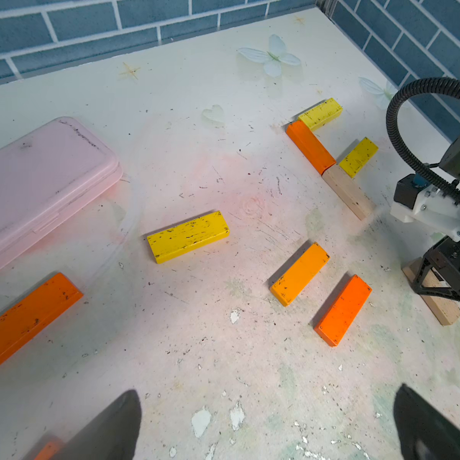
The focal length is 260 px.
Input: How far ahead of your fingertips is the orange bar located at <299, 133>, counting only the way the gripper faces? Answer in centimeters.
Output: 36.0 cm
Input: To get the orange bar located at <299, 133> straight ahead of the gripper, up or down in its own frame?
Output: up
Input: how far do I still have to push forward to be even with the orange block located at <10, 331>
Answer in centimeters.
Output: 11.0 cm
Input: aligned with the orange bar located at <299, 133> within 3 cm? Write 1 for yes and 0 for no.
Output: 0
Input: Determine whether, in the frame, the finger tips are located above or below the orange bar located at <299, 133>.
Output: below
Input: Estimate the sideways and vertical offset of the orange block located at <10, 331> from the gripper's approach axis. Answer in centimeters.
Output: left: 22.8 cm, down: 7.9 cm
